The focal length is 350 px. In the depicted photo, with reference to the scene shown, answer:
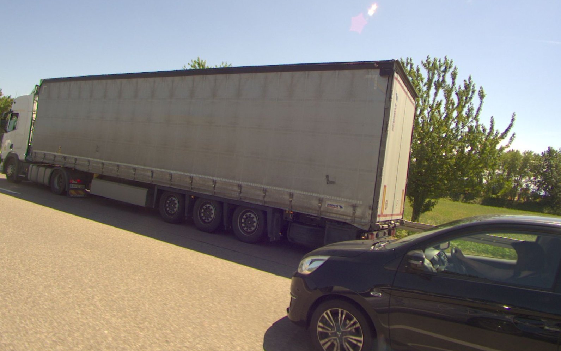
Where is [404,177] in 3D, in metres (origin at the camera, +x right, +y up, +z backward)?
(2.27, -0.03, -6.37)

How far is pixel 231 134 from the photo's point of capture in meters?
8.48

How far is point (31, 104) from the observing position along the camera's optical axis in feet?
45.6

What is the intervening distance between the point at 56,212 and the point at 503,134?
17.9 m

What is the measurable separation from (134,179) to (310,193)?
569cm

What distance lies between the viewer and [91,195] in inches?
465

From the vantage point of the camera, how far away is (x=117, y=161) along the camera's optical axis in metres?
10.7

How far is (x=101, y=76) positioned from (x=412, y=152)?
10.0m

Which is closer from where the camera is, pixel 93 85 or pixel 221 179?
pixel 221 179

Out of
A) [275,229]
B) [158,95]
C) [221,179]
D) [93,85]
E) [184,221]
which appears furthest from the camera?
[93,85]

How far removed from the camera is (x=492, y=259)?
11.8 feet

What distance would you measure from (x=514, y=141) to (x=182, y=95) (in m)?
14.9

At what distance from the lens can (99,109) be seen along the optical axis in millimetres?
11308

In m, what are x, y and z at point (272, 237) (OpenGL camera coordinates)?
(-0.18, -1.33, -7.79)

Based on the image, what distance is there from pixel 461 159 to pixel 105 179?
1532 centimetres

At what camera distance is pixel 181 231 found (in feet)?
28.3

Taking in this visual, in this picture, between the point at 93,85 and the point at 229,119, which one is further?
the point at 93,85

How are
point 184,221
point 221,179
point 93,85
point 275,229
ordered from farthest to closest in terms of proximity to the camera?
point 93,85
point 184,221
point 221,179
point 275,229

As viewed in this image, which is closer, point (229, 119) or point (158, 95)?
point (229, 119)

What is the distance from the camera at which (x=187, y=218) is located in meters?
9.14

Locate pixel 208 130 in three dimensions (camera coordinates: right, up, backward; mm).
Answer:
(-1831, 1099, -8833)

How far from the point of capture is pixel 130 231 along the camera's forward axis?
302 inches

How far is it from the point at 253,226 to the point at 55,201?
22.8ft
